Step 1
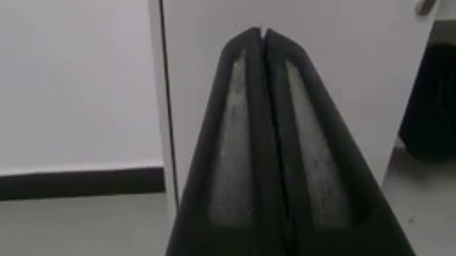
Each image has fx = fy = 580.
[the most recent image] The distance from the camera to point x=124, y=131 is 937 millimetres.
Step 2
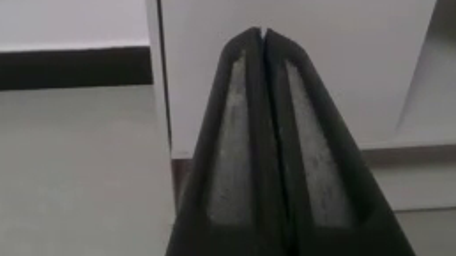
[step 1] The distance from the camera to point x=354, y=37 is 493 millimetres.
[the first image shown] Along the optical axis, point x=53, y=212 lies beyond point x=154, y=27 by 570 millimetres.
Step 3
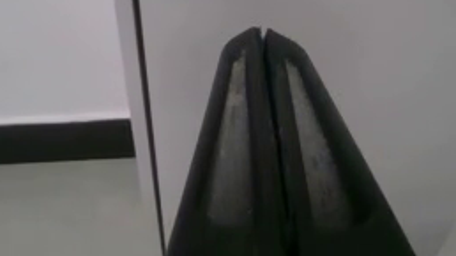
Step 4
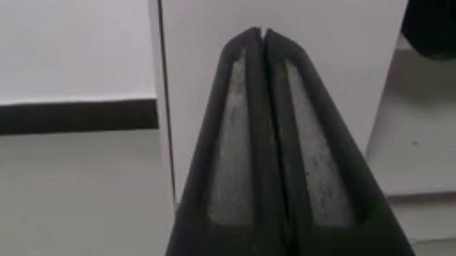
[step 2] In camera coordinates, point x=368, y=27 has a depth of 492 millimetres.
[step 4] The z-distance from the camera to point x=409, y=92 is 888 millimetres.
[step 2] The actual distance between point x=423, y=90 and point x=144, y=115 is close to 367 millimetres.
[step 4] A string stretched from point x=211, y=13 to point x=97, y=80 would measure 442 millimetres.
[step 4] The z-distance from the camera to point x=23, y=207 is 892 millimetres.
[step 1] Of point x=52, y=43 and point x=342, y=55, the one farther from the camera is point x=52, y=43.
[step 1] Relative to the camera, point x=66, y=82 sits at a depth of 847 millimetres.
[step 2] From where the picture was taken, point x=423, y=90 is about 671 millimetres away.
